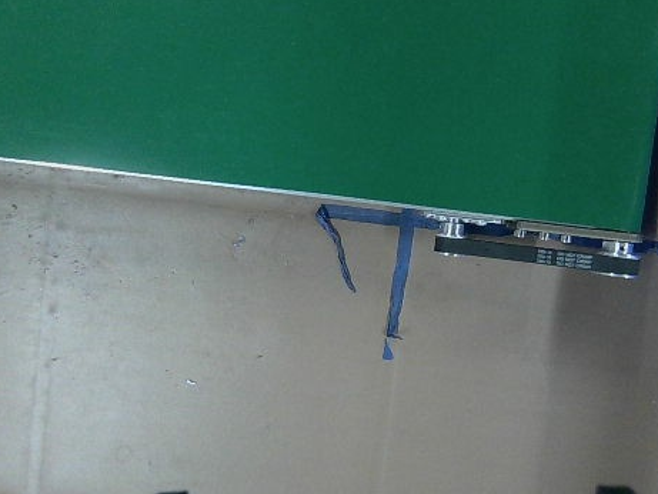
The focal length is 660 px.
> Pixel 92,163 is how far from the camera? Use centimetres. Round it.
approximately 40 cm
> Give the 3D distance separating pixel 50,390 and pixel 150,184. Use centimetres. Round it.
approximately 16 cm
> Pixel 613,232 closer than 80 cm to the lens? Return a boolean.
true
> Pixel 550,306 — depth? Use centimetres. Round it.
approximately 47 cm
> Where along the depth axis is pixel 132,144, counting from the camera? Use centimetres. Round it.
approximately 40 cm
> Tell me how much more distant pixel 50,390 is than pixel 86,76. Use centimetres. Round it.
approximately 8 cm
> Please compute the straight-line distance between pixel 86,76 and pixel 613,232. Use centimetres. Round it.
approximately 32 cm
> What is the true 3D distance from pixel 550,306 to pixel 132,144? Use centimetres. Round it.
approximately 30 cm
